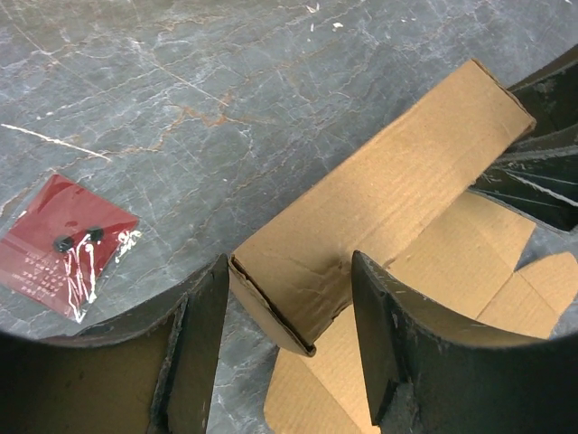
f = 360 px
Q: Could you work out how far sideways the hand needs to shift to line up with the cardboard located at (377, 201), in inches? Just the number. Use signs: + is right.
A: 1.6
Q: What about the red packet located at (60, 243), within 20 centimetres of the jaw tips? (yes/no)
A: Yes.
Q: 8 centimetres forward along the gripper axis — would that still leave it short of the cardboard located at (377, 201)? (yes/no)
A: No.
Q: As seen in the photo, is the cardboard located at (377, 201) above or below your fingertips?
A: Above.
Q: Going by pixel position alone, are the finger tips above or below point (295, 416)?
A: Above.
